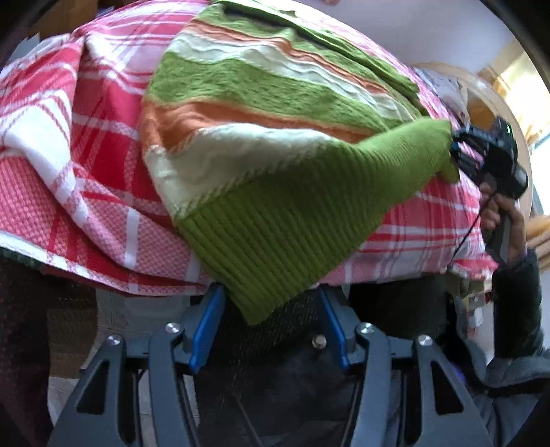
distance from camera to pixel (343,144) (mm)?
94 mm

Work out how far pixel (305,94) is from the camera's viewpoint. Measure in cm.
13.1 cm

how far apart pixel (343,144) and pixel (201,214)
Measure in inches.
3.1 in

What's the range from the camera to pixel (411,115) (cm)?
22.4 cm

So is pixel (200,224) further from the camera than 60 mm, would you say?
Yes

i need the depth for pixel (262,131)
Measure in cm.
9.0 cm

